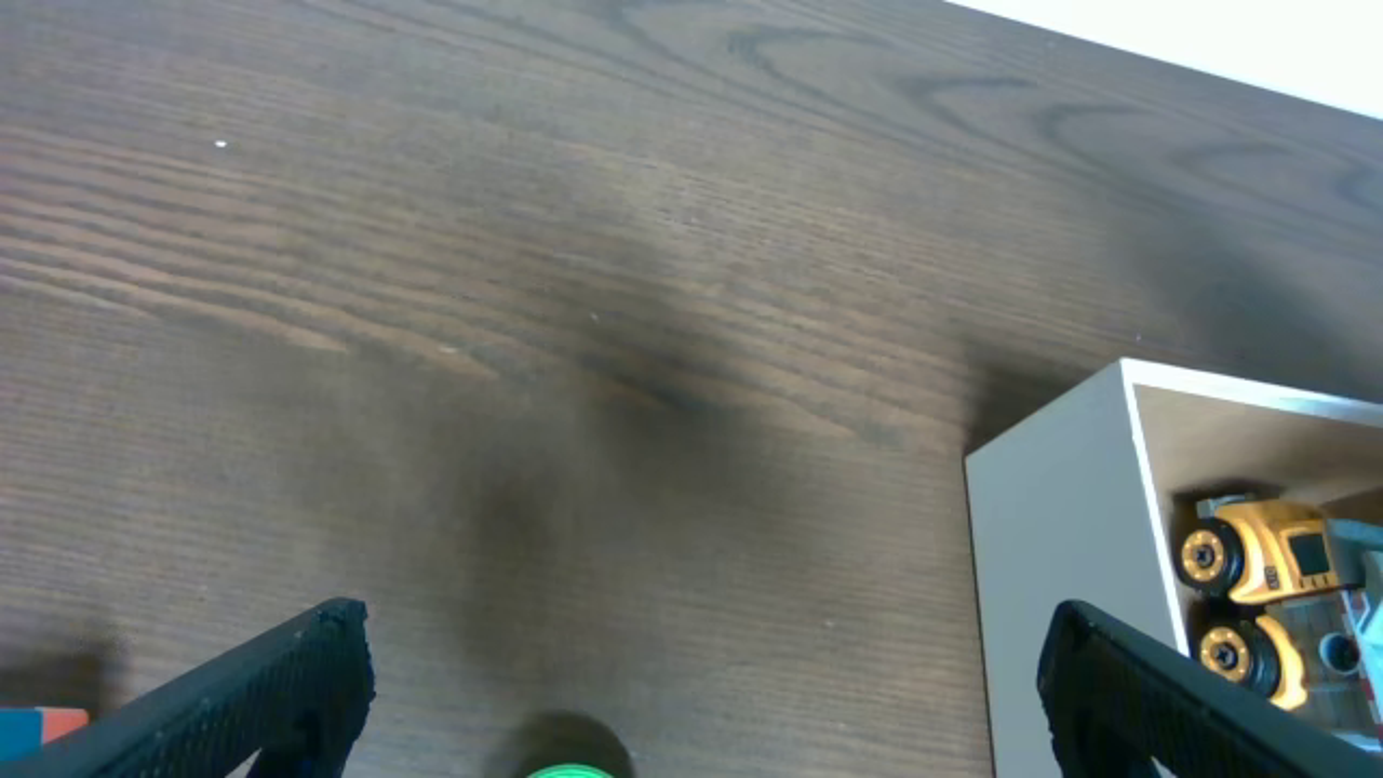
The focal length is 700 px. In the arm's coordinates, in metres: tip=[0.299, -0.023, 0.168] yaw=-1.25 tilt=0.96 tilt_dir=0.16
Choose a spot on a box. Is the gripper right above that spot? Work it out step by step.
Box: at (1159, 433)
Going straight down, the gripper lands at: (583, 711)
Offset right in the image ≈ 0.210 m
Offset up in the image ≈ 0.099 m
Image right, in the arm's axes = (cos(yaw), sin(yaw)) = (cos(-1.25), sin(-1.25)) = (0.315, -0.949)
Image up, in the arm's axes = (-sin(yaw), cos(yaw)) = (0.949, 0.315)
Move = offset right * image right + offset up * image up = 0.210 * (0.315, -0.949) + 0.099 * (0.949, 0.315) = (0.160, -0.168) m
New position = tip + move = (0.299, -0.023) + (0.160, -0.168) = (0.459, -0.191) m
Distance to move = sqrt(0.160^2 + (-0.168)^2) = 0.232 m
Lined up (within 0.02 m)? 0.232 >= 0.02, so no
